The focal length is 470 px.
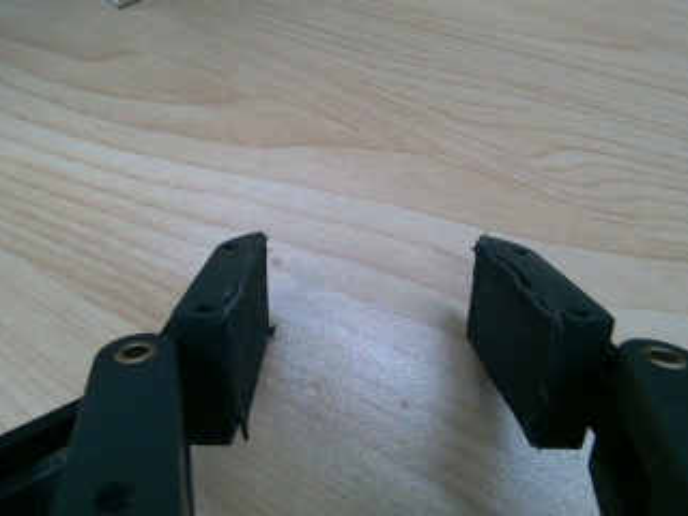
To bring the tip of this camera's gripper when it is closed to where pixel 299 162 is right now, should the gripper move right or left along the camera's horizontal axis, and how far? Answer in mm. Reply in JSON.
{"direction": "left", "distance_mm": 19}

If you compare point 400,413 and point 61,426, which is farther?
point 400,413

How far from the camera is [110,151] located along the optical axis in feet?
0.451

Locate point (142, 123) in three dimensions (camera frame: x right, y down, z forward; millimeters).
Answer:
(-64, -42, 145)

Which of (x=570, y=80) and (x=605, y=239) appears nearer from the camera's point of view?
(x=605, y=239)

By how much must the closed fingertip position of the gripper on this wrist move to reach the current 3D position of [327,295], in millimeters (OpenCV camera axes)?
(-10, 1, 0)

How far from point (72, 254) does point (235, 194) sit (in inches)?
1.75

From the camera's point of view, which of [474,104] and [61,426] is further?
[474,104]

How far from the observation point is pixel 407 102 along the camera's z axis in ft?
0.505

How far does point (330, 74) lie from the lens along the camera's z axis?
0.162 m

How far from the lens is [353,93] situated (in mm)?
156

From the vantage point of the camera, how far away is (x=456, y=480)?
0.300 feet

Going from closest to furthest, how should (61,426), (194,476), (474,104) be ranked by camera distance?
(61,426) → (194,476) → (474,104)

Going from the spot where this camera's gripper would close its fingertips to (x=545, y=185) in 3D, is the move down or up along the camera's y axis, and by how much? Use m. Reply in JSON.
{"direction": "up", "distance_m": 0.029}

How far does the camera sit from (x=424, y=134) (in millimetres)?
146

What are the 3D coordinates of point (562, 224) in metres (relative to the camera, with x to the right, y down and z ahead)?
(0.059, -0.009, 0.127)

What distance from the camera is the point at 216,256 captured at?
84mm

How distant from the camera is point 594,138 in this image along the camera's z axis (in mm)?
146

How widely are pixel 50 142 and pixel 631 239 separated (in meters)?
0.169

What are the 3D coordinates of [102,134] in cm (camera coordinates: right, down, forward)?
(-7.5, -3.8, 14.2)

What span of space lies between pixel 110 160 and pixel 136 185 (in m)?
0.014

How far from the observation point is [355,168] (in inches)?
5.38

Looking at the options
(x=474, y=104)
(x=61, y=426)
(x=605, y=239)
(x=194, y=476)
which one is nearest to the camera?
(x=61, y=426)

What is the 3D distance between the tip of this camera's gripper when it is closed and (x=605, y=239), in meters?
0.065

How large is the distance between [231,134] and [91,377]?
0.099 metres

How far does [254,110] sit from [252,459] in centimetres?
10.5

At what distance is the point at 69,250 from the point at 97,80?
7.2cm
